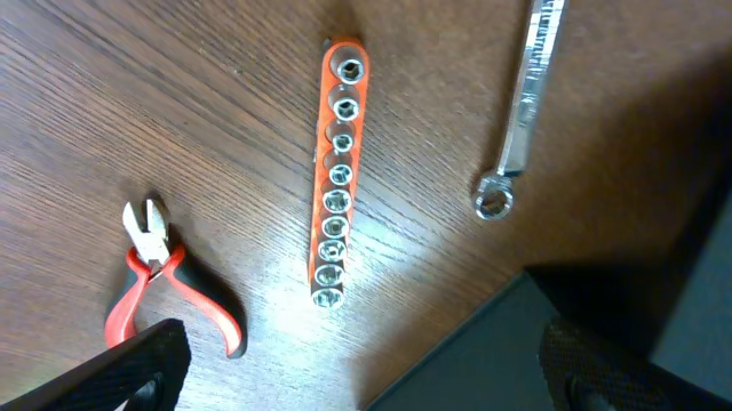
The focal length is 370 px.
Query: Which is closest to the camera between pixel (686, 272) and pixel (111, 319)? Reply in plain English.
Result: That's pixel (686, 272).
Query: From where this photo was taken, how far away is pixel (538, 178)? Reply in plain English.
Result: 18.3 centimetres from the camera.
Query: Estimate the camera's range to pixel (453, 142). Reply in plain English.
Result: Roughly 16.4 centimetres.
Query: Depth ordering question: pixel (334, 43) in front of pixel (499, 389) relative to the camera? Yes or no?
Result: yes
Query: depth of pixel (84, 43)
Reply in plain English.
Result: Roughly 12.2 centimetres from the viewpoint.
